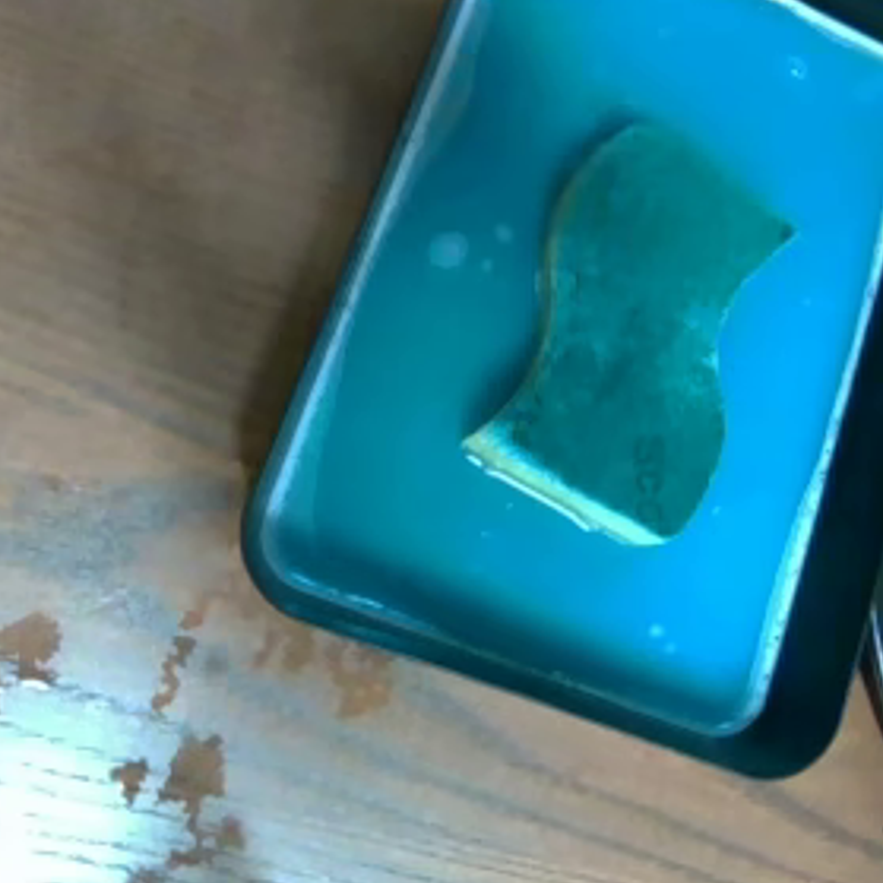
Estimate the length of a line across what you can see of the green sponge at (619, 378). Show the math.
Physical size ≈ 12.2 cm
Opposite edges: (568, 513), (704, 155)
Apparent size = √((704 − 568)² + (513 − 155)²) = 383 px
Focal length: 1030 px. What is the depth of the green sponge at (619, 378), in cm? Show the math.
Distance = focal length × physical size ÷ apparent size = 1030 × 12.2 ÷ 383 = 32.8 cm
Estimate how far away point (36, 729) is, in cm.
29.1
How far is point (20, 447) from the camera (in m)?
0.298
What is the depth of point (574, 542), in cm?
32.3
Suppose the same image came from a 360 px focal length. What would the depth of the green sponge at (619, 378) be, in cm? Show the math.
Distance = focal length × physical size ÷ apparent size = 360 × 12.2 ÷ 383 = 11.5 cm
